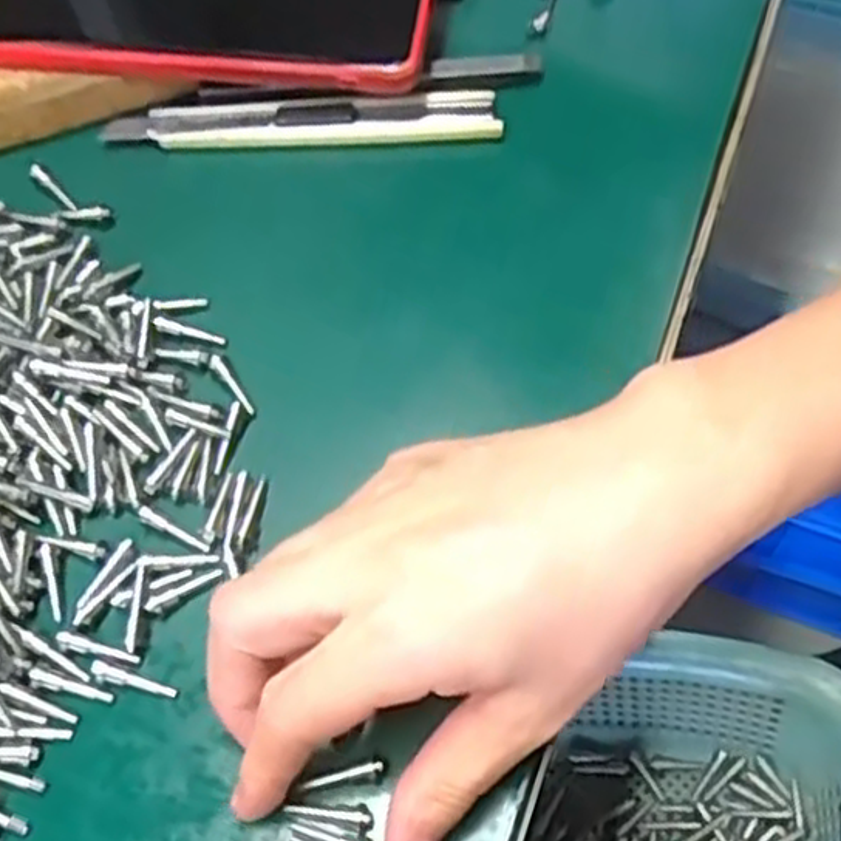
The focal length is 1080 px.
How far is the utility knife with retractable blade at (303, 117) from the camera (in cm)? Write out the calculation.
Edges: (101, 132), (497, 115)
Actual span ≈ 14.5 cm
Span in pixels = √((497 − 101)² + (132 − 115)²) = 396 px
Depth = focal length × actual span ÷ span in pixels = 1080 × 14.5 ÷ 396 = 39.5 cm
